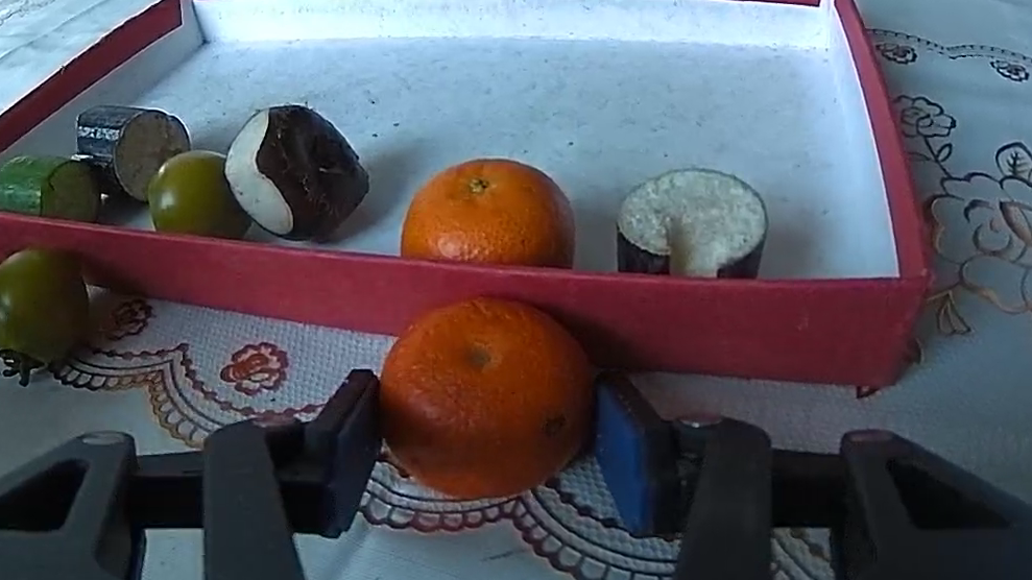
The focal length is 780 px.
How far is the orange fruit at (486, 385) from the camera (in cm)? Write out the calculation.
Actual size ~ 4.0 cm
Opposite edges: (486, 298), (486, 497)
Size in pixels = 497 - 298 = 199 px
Distance = focal length * actual size / size in pixels = 780 * 4.0 / 199 = 15.7 cm
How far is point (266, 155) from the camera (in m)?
0.21
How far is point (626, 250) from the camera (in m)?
0.17
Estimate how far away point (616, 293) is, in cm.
15.9
